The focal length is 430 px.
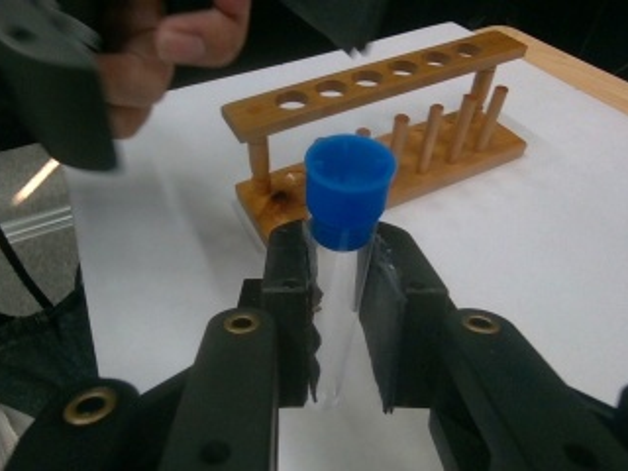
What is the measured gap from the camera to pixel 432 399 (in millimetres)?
81

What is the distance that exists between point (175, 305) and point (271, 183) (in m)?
0.118

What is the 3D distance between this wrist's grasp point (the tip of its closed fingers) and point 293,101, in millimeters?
206

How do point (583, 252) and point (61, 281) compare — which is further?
point (61, 281)

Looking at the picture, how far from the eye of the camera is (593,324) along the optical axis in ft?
0.872

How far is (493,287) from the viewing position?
0.284 meters

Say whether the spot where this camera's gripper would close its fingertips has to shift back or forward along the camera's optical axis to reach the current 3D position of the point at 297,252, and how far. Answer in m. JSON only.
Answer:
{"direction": "back", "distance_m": 0.027}

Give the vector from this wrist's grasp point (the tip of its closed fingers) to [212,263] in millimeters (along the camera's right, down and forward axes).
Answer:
(-75, 14, 185)

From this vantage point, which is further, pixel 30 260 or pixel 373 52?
pixel 30 260

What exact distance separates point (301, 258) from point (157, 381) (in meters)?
0.196

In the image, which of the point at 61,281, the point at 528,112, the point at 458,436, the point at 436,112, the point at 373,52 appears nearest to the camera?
the point at 458,436

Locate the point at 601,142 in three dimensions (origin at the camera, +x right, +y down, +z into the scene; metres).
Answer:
(0.256, -0.083, 0.391)

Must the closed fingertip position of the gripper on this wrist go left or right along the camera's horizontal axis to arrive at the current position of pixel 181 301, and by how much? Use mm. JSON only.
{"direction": "left", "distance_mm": 91}

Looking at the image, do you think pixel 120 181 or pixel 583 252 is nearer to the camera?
pixel 583 252

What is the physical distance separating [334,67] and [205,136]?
183 mm

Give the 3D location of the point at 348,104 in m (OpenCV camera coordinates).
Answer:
(0.023, -0.087, 0.284)

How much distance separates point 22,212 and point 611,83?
1.437 m

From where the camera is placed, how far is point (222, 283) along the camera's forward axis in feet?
0.940

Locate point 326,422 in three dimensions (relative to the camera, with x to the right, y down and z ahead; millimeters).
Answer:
(7, 99, 225)

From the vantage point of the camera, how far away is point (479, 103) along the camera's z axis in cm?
35.8

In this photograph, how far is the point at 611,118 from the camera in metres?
0.416

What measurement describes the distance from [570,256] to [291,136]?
0.803 ft

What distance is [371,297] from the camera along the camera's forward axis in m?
0.089

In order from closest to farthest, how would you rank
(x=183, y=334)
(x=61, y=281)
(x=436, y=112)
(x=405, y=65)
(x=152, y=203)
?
1. (x=183, y=334)
2. (x=436, y=112)
3. (x=405, y=65)
4. (x=152, y=203)
5. (x=61, y=281)

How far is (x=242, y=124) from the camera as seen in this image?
10.34 inches

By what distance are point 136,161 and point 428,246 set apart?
0.863 feet

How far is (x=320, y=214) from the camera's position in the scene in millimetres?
67
